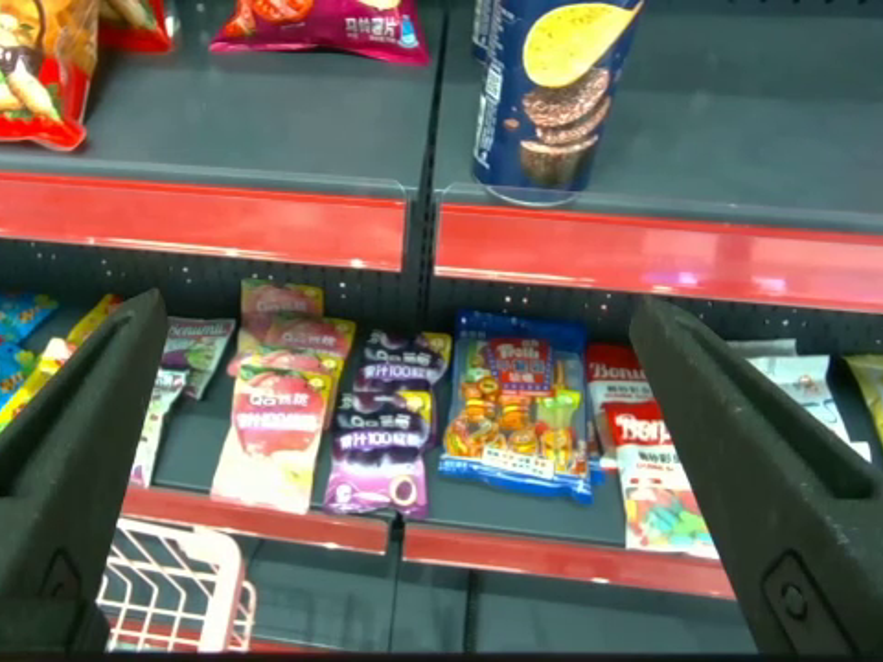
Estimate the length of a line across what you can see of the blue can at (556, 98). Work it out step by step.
Physical size: about 6.1 cm
Edges: (484, 89), (609, 106)
Size in pixels = sqrt((609 - 484)^2 + (106 - 89)^2) = 126 px
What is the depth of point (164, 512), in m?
0.669
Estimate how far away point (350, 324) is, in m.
0.772
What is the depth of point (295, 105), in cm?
40.9
